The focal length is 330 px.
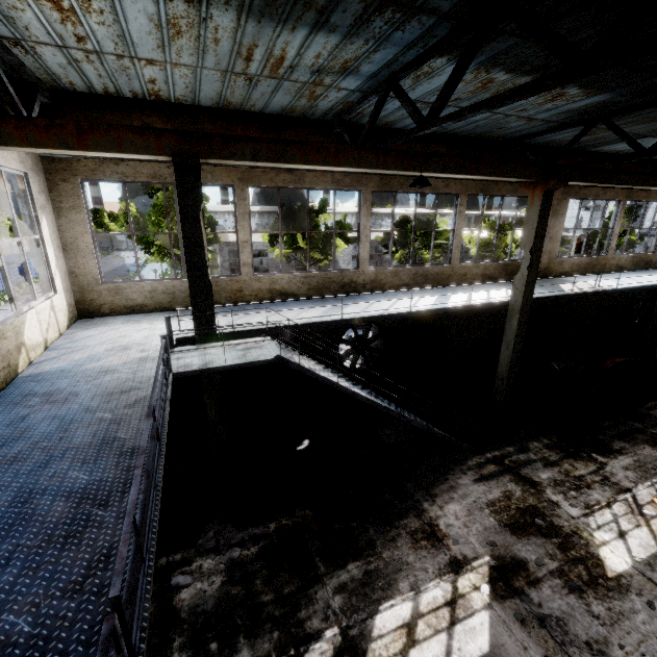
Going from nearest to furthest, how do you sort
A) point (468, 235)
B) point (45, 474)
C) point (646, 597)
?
1. point (45, 474)
2. point (646, 597)
3. point (468, 235)

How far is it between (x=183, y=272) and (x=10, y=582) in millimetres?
12598

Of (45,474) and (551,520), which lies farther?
(551,520)

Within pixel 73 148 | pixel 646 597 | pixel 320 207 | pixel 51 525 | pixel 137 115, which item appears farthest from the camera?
pixel 320 207

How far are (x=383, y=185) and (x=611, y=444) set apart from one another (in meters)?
11.0

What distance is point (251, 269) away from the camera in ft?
34.1

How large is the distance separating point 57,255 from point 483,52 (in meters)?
10.3

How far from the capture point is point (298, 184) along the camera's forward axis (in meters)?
10.2

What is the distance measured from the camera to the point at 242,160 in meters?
6.67

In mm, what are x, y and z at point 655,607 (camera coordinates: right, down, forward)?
(5949, 5076, 6135)

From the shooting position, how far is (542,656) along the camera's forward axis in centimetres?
545

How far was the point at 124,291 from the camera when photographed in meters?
9.27

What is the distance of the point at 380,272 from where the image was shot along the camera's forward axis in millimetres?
12148

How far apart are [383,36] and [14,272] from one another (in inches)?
1757

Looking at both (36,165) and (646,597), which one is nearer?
(646,597)

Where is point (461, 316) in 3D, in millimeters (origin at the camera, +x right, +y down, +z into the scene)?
(5680, -551, 14273)

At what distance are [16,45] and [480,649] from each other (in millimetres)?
12916

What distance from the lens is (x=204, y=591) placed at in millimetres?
6317

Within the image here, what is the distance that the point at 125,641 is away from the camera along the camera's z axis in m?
1.98

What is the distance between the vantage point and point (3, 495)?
11.0 ft

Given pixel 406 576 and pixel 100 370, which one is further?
pixel 406 576

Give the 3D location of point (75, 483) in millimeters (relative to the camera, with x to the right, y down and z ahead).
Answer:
(-2671, 1631, 3506)

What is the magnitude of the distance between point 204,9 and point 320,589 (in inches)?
389
